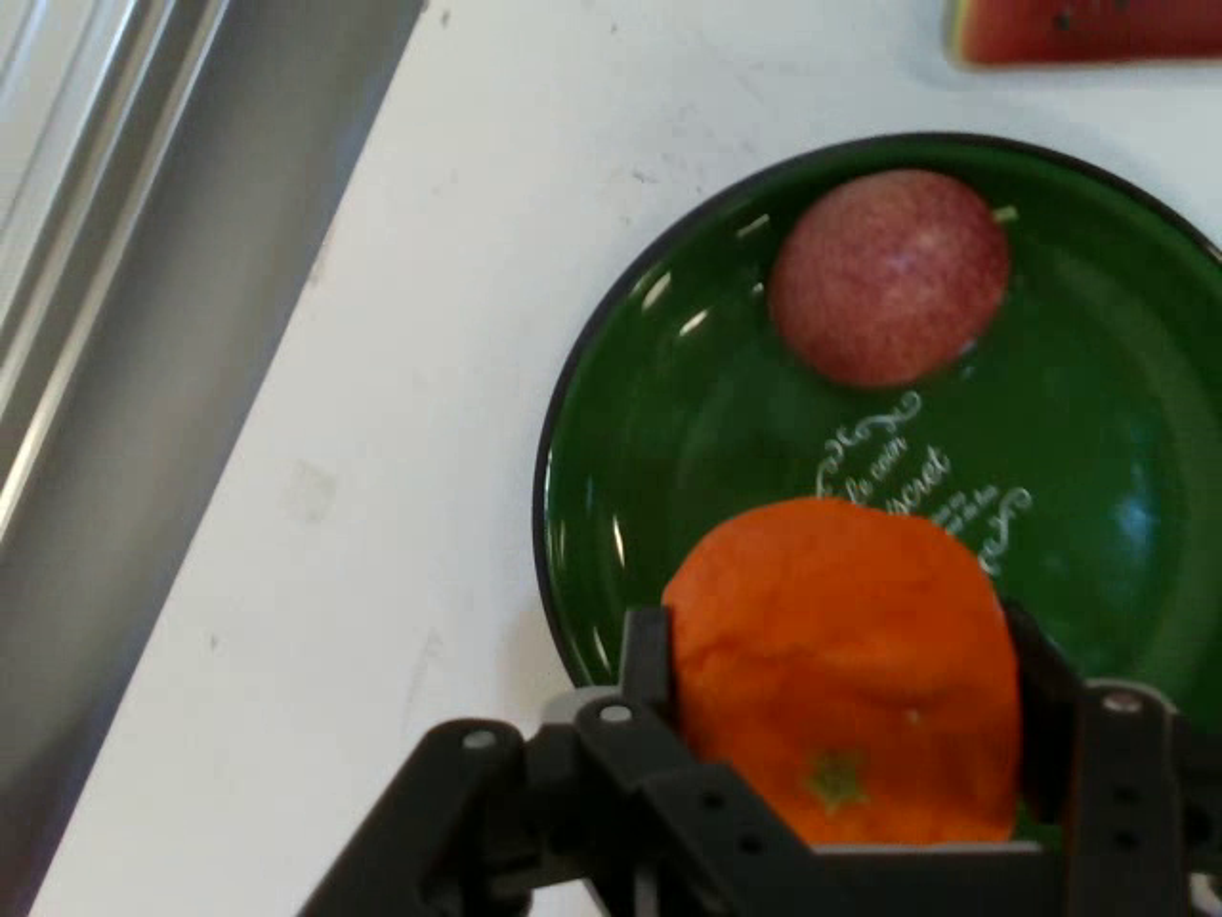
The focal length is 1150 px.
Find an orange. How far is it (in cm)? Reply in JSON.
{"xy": [844, 669], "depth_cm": 15.0}
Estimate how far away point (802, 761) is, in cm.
15.0
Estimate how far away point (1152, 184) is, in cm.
34.9
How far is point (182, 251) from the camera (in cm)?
50.1
